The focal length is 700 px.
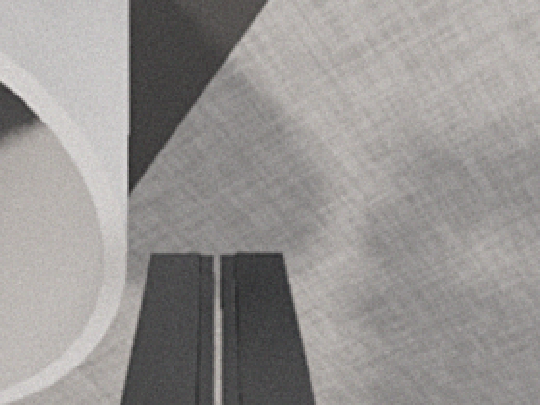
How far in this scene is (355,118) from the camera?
198mm

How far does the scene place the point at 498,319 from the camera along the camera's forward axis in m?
0.250

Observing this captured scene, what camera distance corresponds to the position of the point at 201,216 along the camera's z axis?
0.710 ft

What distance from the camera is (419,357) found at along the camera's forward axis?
0.855 ft

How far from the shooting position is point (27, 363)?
11.0 cm

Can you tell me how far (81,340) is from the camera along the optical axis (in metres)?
0.103

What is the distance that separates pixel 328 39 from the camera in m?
0.182

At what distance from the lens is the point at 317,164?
207 mm
